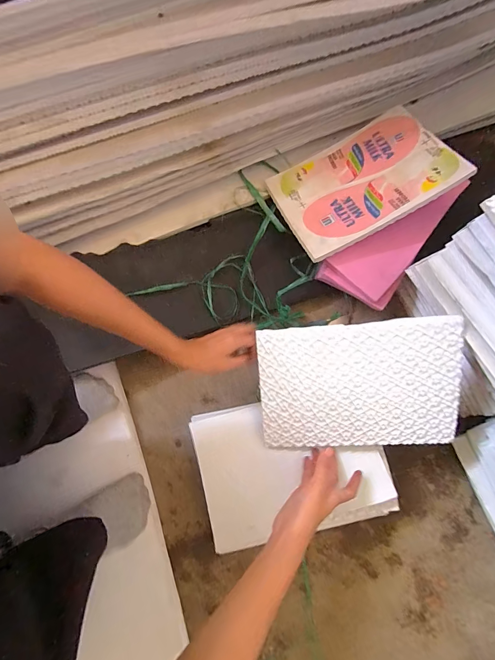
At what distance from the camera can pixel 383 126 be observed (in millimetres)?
568

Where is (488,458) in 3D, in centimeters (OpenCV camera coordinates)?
(37.4, 20.0, 50.3)

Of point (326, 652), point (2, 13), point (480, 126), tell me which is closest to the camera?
point (2, 13)

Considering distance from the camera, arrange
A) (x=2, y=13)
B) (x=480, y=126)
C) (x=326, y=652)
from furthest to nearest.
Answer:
(x=480, y=126)
(x=326, y=652)
(x=2, y=13)

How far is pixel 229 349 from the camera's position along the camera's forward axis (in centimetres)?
44.6

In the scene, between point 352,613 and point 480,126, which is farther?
point 480,126

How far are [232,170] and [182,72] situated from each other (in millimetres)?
157

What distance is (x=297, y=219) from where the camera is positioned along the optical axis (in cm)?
54.8

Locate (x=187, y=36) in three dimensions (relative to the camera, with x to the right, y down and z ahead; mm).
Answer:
(-81, -393, 433)

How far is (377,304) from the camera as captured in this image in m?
0.550

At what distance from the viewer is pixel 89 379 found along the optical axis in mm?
538

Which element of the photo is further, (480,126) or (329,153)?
(480,126)

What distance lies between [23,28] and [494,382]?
79.2 centimetres

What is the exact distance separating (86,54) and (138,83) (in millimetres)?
74

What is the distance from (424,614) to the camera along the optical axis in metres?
0.508

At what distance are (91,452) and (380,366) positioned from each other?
45.9 cm

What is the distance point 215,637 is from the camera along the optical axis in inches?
11.49

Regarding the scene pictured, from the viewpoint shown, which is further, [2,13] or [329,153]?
[329,153]

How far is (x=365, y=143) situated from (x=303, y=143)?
111 mm

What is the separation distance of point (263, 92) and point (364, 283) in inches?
14.30

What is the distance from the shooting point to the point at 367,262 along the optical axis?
534mm

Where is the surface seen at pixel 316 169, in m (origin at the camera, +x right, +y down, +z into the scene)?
(0.123, -0.286, 0.579)

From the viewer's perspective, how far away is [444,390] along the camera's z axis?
44.2 cm
